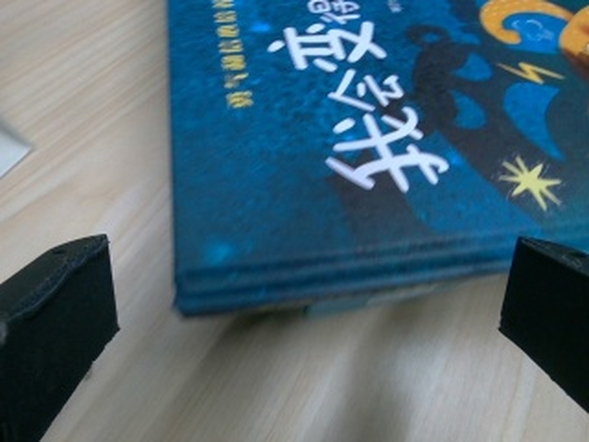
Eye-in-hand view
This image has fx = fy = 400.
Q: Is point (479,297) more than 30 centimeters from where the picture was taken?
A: No
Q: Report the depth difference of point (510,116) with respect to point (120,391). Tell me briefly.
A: Point (510,116) is 2.5 centimeters farther back.
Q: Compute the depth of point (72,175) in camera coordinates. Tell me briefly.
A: I'd estimate 15.2 centimeters.
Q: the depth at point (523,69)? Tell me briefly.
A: Maybe 16.3 centimeters.
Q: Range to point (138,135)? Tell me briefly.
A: Looks like 16.7 centimeters.
